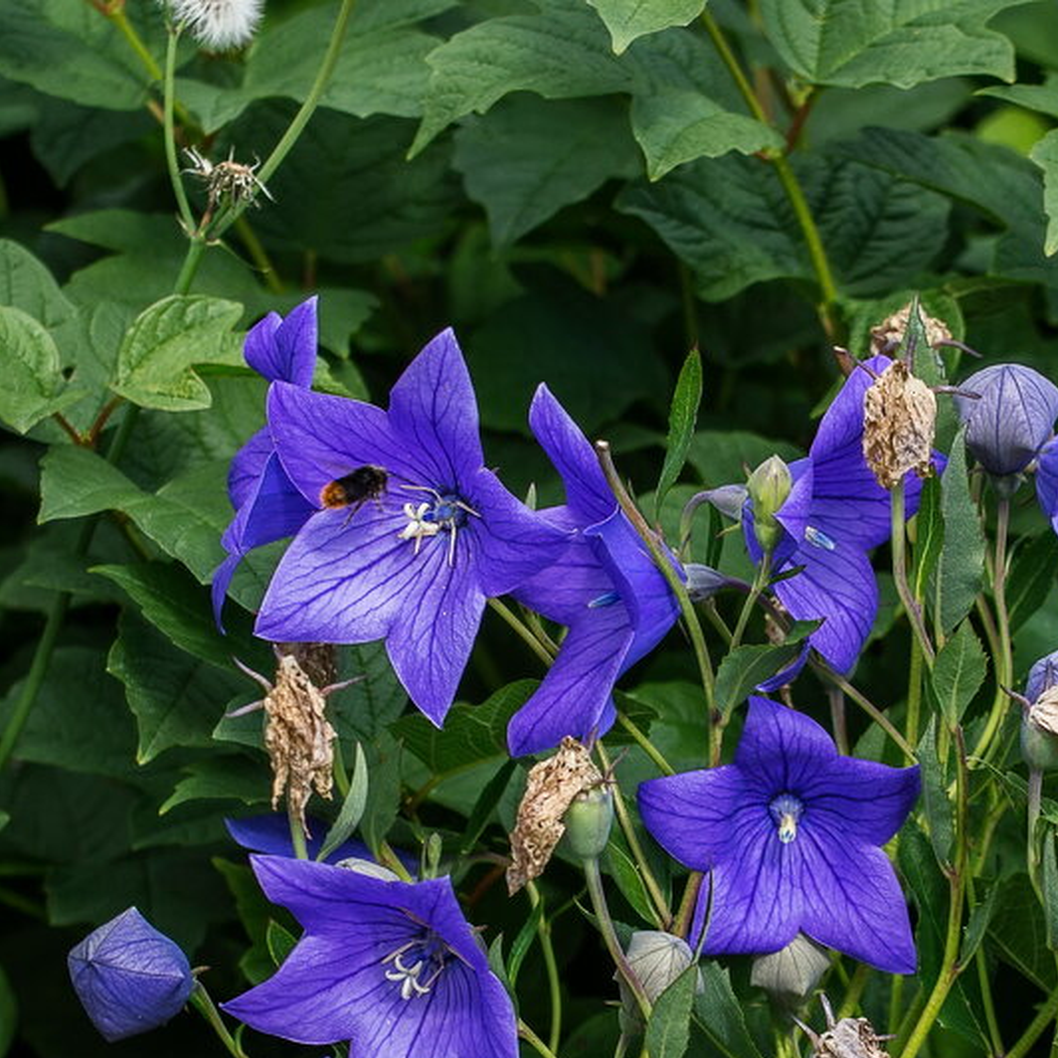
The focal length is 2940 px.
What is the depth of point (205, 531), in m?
0.625
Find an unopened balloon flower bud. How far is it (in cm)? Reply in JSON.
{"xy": [130, 977], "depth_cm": 52.9}
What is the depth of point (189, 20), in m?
0.646
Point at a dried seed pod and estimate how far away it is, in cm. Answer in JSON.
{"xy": [547, 810], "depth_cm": 49.7}
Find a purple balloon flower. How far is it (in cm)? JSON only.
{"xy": [400, 526], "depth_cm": 54.0}
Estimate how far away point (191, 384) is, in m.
0.629
